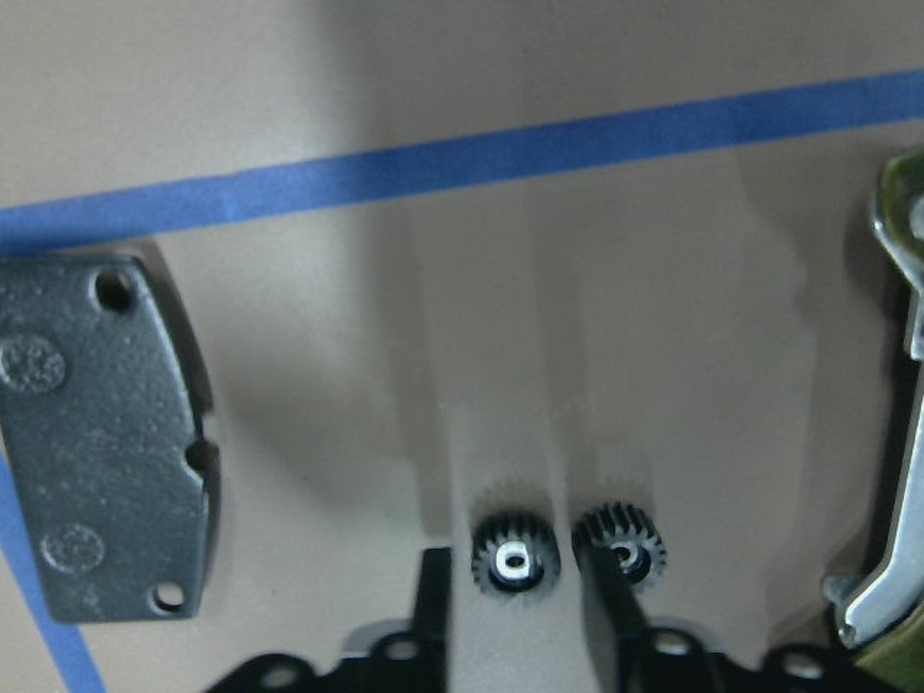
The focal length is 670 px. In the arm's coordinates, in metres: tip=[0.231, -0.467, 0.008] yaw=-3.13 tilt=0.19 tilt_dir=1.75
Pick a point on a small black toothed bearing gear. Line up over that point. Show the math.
Small black toothed bearing gear: at (514, 553)
Spot straight below the gripper: (514, 568)
Gap right in the image ~ 0.000 m
Gap up in the image ~ 0.004 m
Image right, in the arm's axes = (cos(yaw), sin(yaw)) = (cos(-3.13), sin(-3.13)) = (-1.000, -0.012)
Image up, in the arm's axes = (-sin(yaw), cos(yaw)) = (0.012, -1.000)
Move = gap right * image right + gap up * image up = 0.000 * (-1.000, -0.012) + 0.004 * (0.012, -1.000) = (0.000, -0.004) m
Goal = tip + move = (0.231, -0.467) + (0.000, -0.004) = (0.231, -0.471) m
Length of the move = sqrt(0.000**2 + (-0.004)**2) = 0.004 m
Lined up already (within 0.02 m)? 0.004 < 0.02, so yes
